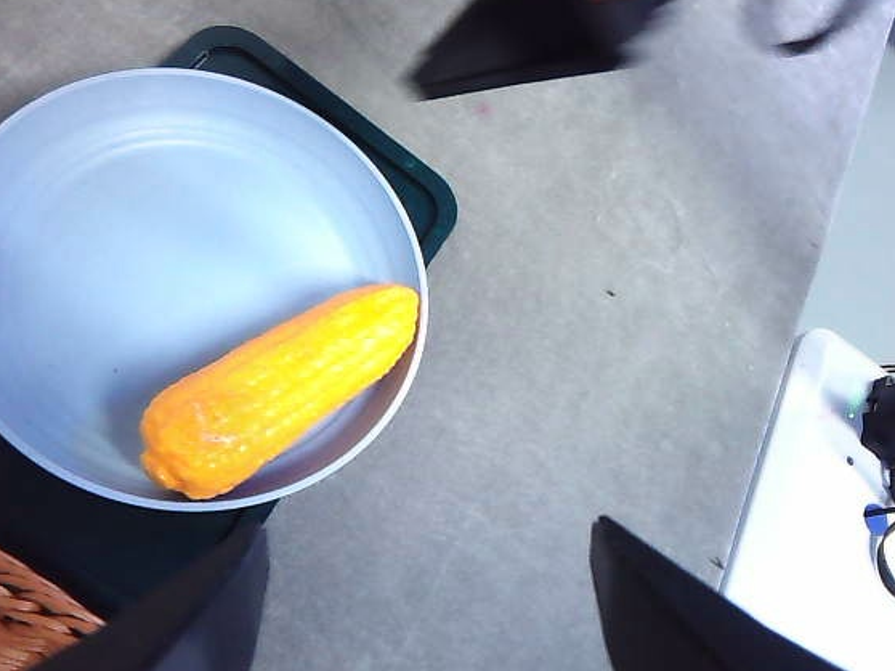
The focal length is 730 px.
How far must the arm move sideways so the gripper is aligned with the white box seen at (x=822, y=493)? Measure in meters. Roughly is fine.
right by 0.24
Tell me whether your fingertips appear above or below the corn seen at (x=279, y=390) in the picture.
below
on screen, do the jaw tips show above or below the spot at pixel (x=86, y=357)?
below
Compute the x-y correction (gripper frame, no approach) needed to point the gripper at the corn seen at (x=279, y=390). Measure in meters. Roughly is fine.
left by 0.06, down by 0.04
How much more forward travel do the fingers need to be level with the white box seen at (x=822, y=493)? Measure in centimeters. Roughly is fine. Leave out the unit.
29
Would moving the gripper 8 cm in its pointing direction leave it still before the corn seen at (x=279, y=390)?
yes
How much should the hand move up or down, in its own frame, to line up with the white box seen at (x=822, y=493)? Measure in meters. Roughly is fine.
down by 0.16
